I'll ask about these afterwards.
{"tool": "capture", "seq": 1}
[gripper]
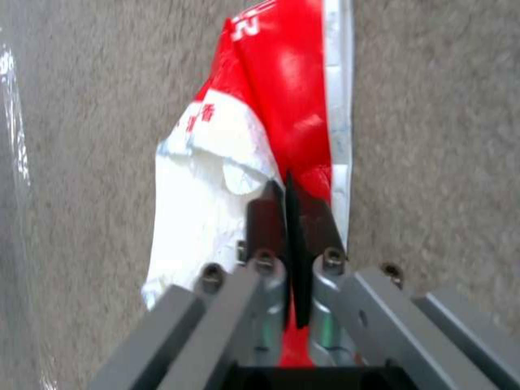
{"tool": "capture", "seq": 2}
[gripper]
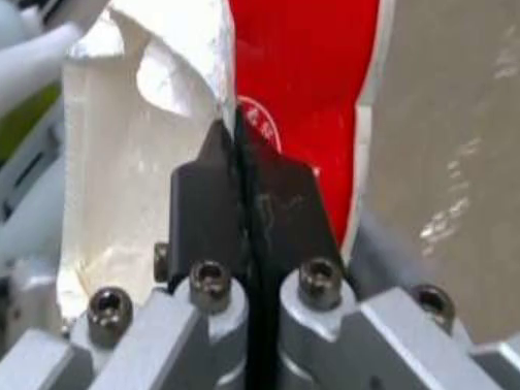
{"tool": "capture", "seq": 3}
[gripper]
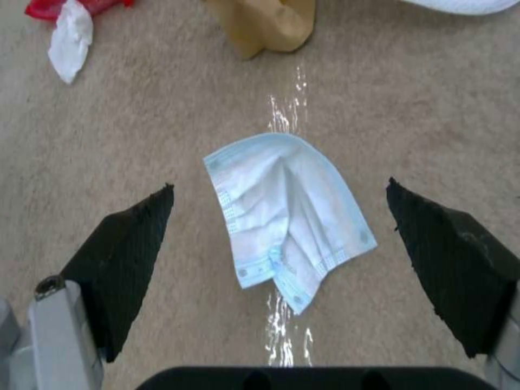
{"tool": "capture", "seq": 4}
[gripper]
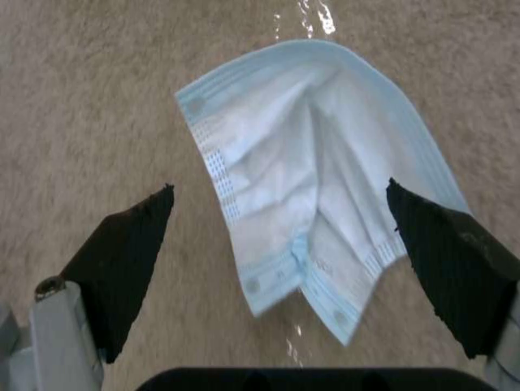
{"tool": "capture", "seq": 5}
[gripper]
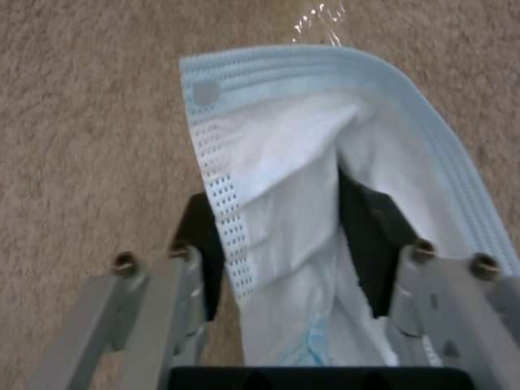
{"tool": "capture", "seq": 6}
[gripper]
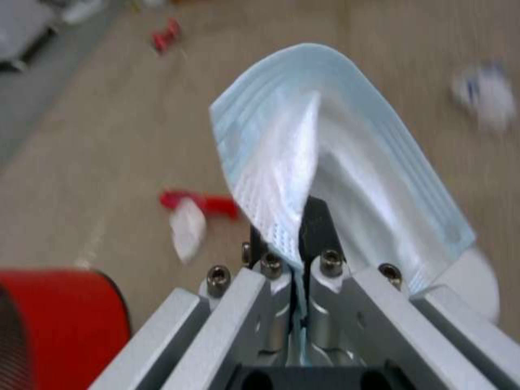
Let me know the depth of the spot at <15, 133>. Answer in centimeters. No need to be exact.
99
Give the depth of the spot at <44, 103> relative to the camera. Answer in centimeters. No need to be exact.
105
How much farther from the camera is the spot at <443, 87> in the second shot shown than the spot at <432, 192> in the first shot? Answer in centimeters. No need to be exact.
76
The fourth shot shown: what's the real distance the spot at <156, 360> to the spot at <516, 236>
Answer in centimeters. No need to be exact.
21
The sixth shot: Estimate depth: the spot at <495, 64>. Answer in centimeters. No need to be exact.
61
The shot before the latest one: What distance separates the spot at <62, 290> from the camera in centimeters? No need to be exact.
15
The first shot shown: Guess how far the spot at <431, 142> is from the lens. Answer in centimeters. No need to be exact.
9
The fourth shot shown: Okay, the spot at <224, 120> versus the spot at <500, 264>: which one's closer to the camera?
spot at <500, 264>
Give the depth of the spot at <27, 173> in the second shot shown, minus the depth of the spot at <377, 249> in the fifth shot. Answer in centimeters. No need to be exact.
98
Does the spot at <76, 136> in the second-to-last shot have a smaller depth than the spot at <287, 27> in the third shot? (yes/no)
yes
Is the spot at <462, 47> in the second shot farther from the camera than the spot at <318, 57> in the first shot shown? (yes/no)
yes
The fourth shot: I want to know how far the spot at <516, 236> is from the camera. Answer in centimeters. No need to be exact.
13
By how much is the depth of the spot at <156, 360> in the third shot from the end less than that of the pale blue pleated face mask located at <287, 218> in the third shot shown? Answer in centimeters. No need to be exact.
5
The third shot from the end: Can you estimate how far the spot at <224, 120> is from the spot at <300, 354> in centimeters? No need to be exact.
10
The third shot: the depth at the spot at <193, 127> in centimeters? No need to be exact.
30
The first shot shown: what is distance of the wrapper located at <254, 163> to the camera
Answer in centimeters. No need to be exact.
12
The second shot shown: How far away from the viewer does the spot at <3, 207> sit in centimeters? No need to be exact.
102
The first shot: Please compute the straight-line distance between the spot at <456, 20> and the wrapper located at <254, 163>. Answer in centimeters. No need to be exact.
8
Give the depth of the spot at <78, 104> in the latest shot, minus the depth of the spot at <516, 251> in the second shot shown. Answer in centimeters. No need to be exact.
32
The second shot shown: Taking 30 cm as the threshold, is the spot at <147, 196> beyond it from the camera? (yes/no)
no
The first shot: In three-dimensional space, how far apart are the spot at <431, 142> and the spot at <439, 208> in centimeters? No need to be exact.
2
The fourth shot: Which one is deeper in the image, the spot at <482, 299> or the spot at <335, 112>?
spot at <335, 112>
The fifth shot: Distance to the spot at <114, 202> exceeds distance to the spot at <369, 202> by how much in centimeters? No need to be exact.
5
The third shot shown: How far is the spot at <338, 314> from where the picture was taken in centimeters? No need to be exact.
21
